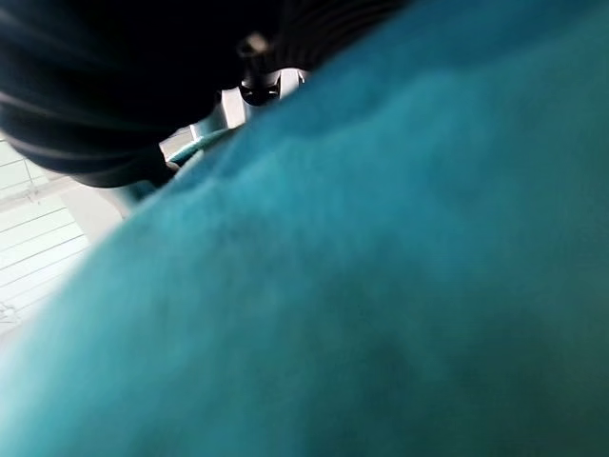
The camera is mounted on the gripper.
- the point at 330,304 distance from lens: 60 mm
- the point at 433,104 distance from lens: 64 mm
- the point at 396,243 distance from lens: 61 mm
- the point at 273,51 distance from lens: 65 mm
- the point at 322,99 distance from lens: 60 mm
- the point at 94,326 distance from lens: 69 mm
